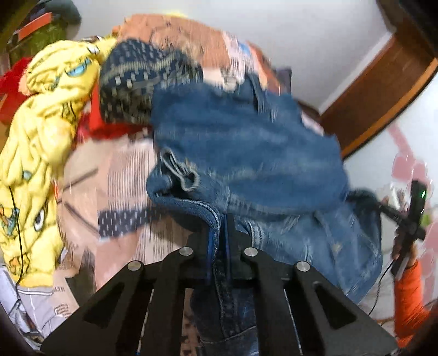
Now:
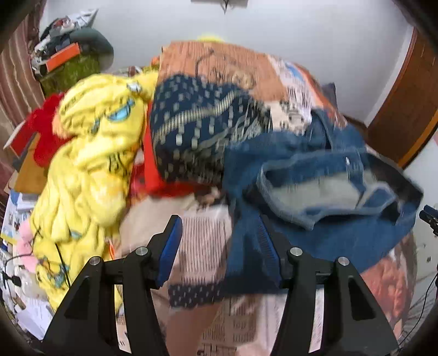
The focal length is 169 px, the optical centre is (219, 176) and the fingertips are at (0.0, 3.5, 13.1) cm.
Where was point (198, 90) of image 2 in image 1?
[145, 51]
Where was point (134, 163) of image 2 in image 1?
[83, 112]
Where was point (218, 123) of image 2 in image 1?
[153, 72]
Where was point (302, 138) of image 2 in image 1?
[228, 91]
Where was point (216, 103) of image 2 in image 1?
[157, 61]
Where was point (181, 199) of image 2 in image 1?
[116, 140]
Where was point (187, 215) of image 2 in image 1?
[119, 150]
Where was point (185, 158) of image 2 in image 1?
[121, 96]
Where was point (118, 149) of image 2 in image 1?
[71, 99]
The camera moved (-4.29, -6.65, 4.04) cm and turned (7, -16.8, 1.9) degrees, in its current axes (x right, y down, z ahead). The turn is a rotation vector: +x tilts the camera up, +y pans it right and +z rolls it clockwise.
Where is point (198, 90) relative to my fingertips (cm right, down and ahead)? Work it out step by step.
In image 1: (145, 51)
Lens distortion: too large to triangulate
Depth ~ 29.3 cm
Right of the camera ~ -4.1 cm
Down from the camera ~ -16.5 cm
Offset = (right, down, depth) - fingertips = (-4.1, -16.5, 29.3) - (0.0, 3.5, 13.1) = (-4.1, -20.0, 16.2) cm
Would closing now pinch that exact spot? no
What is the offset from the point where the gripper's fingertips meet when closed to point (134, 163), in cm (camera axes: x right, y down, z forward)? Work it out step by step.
In image 1: (83, 112)
Lens distortion: too large to triangulate
Depth ~ 29.7 cm
Right of the camera ~ -16.5 cm
Down from the camera ~ -2.4 cm
Offset = (right, down, depth) - fingertips = (-16.5, -2.4, 29.7) - (0.0, 3.5, 13.1) = (-16.5, -5.9, 16.6) cm
Would closing now pinch that exact spot? no
